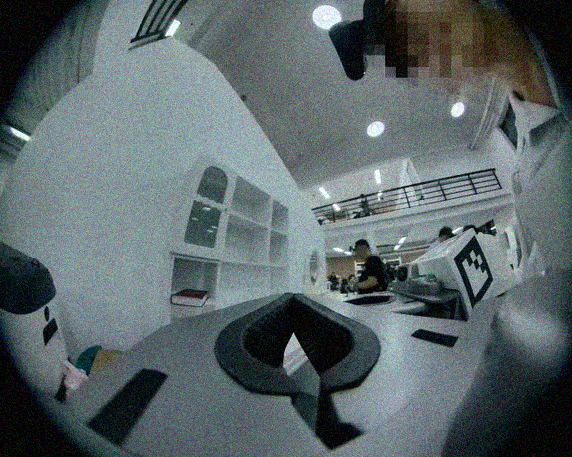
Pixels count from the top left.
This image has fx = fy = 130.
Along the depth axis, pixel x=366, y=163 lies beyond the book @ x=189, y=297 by 12 feet.
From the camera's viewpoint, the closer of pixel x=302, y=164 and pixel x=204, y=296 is pixel x=204, y=296.
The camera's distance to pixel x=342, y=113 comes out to 11 feet.
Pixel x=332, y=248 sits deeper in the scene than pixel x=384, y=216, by 7 feet.
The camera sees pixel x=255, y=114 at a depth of 11 feet.
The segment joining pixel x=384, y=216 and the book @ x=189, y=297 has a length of 15 feet.
